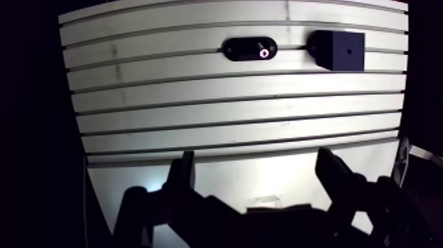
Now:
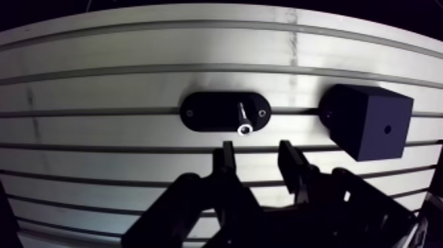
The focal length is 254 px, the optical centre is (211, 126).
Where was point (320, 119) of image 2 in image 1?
[309, 52]
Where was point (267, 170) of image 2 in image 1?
[278, 87]
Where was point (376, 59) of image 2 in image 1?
[341, 14]
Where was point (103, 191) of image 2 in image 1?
[168, 112]
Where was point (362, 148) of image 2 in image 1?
[334, 63]
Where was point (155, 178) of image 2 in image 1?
[207, 96]
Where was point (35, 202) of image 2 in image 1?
[108, 134]
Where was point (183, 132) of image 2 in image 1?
[226, 63]
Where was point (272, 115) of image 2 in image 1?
[278, 50]
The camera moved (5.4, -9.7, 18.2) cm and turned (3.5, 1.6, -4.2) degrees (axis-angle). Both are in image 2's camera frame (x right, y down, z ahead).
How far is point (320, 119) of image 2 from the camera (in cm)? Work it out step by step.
Match in image 1: (309, 52)
Lens distortion: too large to triangulate
Depth ≈ 29.6 cm
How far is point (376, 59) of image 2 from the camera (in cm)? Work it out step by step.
Match in image 1: (341, 14)
Lens distortion: too large to triangulate
Depth ≈ 27.6 cm
